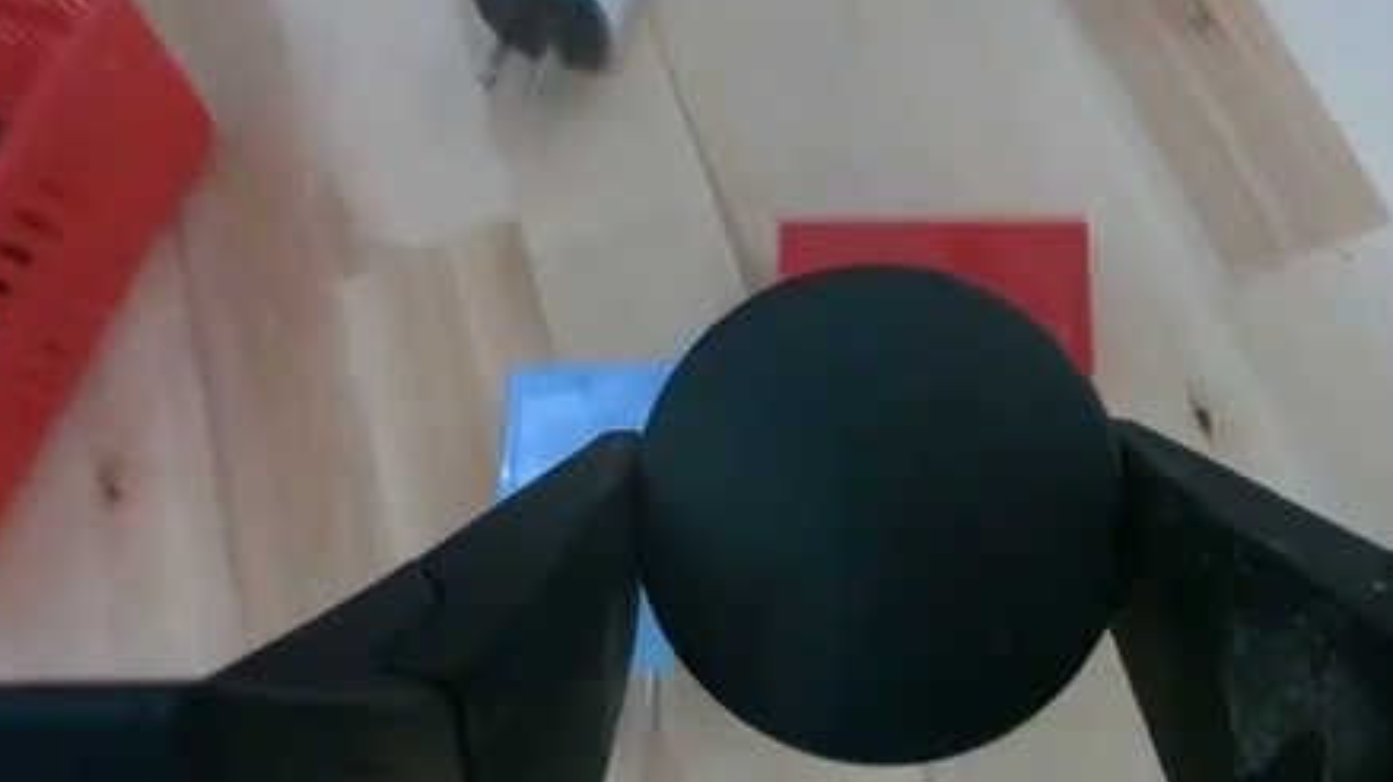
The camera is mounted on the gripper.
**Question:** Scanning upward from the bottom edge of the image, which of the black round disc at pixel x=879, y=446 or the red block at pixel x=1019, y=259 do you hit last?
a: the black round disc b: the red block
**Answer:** b

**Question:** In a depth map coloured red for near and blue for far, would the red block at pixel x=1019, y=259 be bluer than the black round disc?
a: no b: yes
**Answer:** b

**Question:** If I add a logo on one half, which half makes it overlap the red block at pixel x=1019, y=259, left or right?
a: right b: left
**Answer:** a

